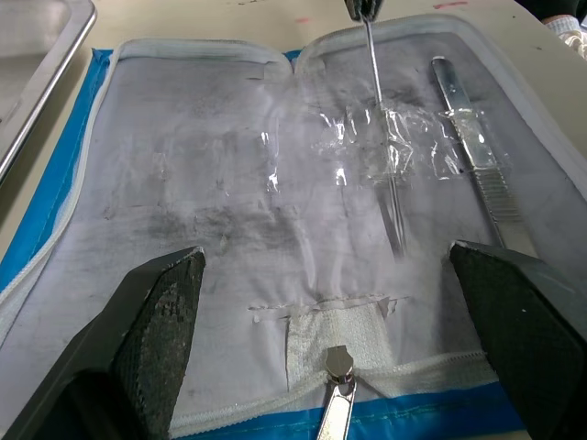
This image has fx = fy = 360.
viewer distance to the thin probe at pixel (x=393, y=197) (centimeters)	11
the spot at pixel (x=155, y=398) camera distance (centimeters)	7
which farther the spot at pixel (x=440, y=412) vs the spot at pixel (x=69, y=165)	spot at pixel (x=69, y=165)
